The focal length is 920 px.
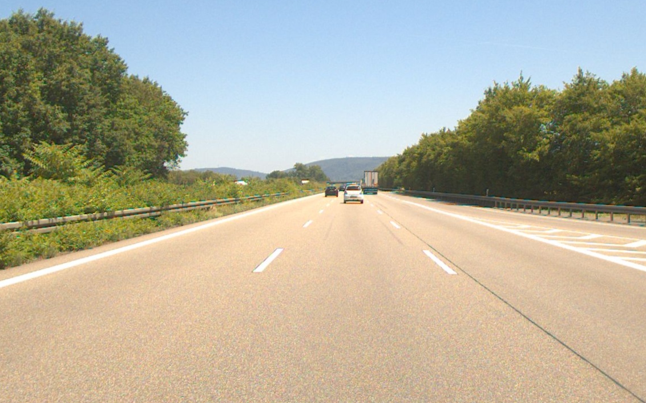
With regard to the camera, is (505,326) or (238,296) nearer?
(505,326)

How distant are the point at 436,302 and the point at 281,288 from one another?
2679 millimetres

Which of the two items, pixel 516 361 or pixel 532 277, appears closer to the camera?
pixel 516 361

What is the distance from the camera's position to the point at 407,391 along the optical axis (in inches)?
271

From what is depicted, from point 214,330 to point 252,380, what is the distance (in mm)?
2551

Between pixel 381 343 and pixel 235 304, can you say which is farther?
pixel 235 304

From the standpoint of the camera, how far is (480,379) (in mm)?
7294

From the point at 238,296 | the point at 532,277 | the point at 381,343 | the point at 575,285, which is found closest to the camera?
the point at 381,343

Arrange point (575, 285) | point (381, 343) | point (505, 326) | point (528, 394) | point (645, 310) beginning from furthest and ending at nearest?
point (575, 285) > point (645, 310) > point (505, 326) > point (381, 343) > point (528, 394)

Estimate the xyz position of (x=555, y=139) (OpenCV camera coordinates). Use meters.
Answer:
(17.23, -4.34, 67.52)

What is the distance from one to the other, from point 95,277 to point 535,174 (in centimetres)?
5732

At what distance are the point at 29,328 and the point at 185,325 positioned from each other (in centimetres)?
163

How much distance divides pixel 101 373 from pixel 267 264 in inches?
410

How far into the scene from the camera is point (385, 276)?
51.1 ft

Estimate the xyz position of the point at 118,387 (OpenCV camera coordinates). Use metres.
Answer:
(-1.53, 1.33, 7.02)

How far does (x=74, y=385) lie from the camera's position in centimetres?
717

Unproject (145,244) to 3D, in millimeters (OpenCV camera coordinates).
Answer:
(-4418, 1034, 23346)

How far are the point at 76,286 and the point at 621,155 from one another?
5606cm

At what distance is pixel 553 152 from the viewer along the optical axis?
68062mm

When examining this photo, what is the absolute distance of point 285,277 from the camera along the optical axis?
606 inches

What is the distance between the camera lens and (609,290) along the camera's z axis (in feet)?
44.7

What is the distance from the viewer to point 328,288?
13.9m

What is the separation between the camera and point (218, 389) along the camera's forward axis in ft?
22.8
